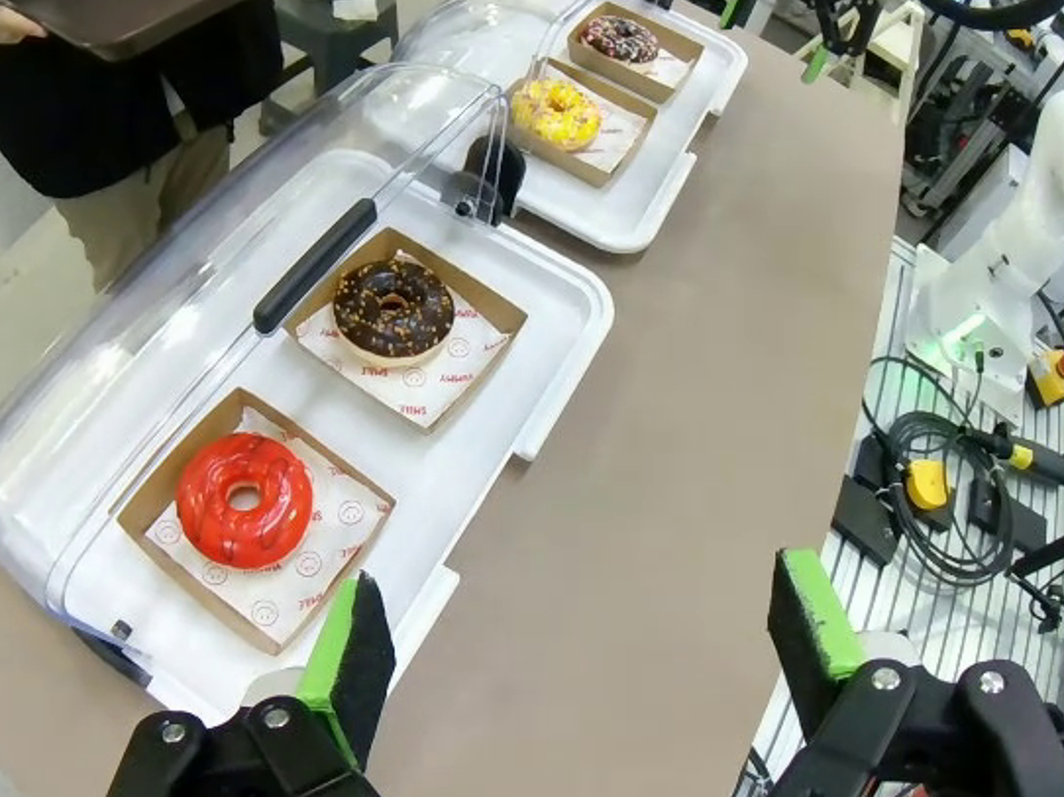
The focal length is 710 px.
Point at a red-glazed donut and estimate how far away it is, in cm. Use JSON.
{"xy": [234, 536], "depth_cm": 41.8}
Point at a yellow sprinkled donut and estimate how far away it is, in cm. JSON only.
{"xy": [548, 108], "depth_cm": 68.6}
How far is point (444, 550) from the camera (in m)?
0.464
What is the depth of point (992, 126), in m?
1.635
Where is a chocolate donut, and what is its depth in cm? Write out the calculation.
Position in the image: (391, 305)
Edges: (334, 312), (454, 312)
Apparent size = 454 - 334 = 120 px
Physical size ≈ 9.1 cm
Distance = focal length × physical size / apparent size = 710 × 9.1 / 120 = 53.8 cm
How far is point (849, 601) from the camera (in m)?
0.671
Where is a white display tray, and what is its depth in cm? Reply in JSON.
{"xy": [440, 476], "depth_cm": 50.1}
